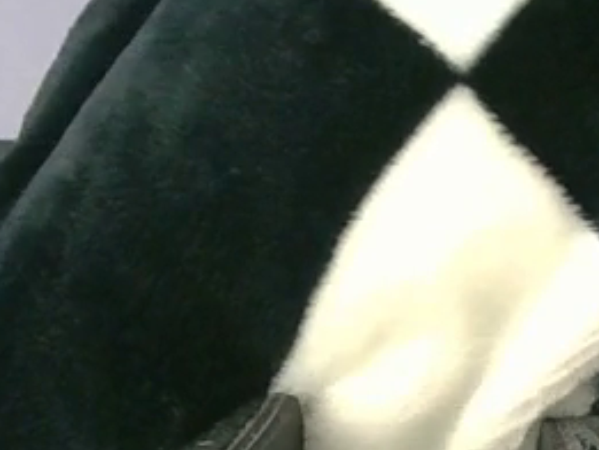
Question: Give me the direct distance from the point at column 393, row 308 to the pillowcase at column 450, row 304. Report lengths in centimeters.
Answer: roughly 1 centimeter

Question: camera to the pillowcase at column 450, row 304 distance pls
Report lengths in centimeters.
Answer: roughly 14 centimeters

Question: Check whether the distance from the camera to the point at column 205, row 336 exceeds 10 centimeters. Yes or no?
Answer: yes

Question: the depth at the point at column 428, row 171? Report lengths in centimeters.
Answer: roughly 14 centimeters

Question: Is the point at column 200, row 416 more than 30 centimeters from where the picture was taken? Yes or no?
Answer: no

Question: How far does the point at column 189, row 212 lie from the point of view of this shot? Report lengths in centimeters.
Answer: roughly 15 centimeters

